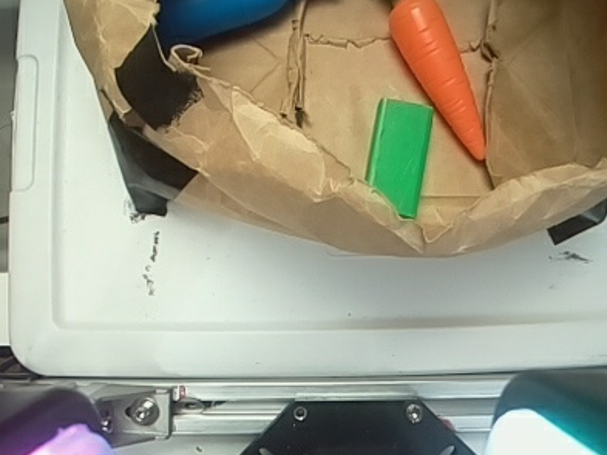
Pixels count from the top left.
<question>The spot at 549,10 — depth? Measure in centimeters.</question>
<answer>29.1 centimeters</answer>
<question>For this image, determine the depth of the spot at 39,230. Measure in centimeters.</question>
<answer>28.9 centimeters</answer>
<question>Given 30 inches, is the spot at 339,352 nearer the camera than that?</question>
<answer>yes</answer>
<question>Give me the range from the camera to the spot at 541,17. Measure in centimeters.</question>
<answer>29.1 centimeters</answer>
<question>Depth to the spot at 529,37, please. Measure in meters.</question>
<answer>0.290 meters</answer>
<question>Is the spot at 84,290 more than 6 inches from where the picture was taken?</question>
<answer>yes</answer>
